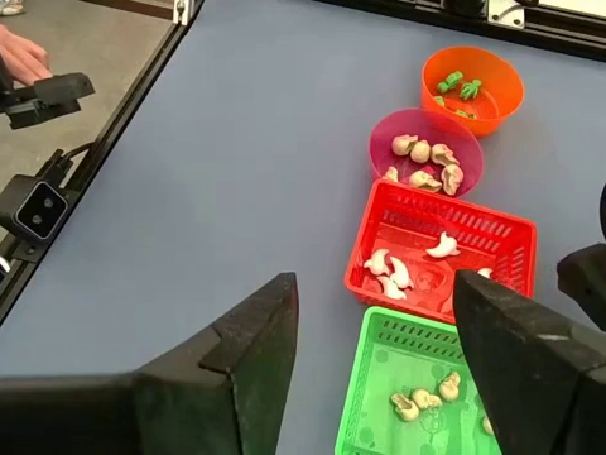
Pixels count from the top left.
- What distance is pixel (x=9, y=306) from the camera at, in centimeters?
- About 37.8 centimeters.
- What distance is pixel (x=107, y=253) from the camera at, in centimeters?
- About 40.5 centimeters.
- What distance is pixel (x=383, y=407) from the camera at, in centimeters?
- About 33.2 centimeters.
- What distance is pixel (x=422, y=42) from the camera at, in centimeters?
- About 54.6 centimeters.
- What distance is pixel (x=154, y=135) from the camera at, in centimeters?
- About 47.2 centimeters.
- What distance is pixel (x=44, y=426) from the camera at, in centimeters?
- About 3.7 centimeters.
